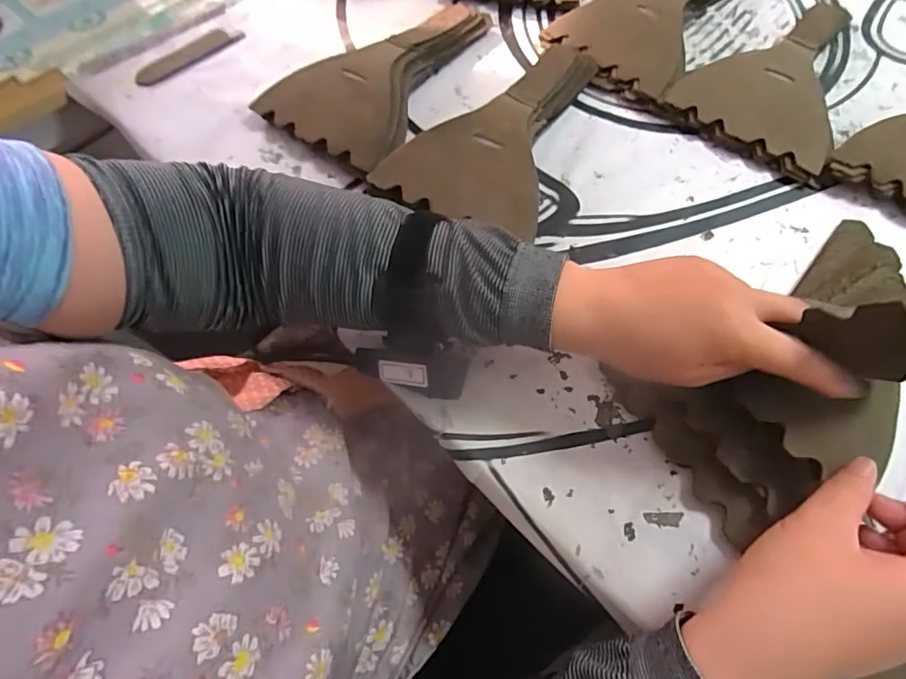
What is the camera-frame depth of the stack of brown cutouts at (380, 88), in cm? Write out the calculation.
Opposite edges: (306, 143), (463, 3)
Actual size across the line of sight: about 20.3 cm
Apparent size = sqrt((463 - 306)^2 + (143 - 3)^2) = 210 px
Focal length: about 520 px
Depth = focal length * actual size / apparent size = 520 * 20.3 / 210 = 50.3 cm
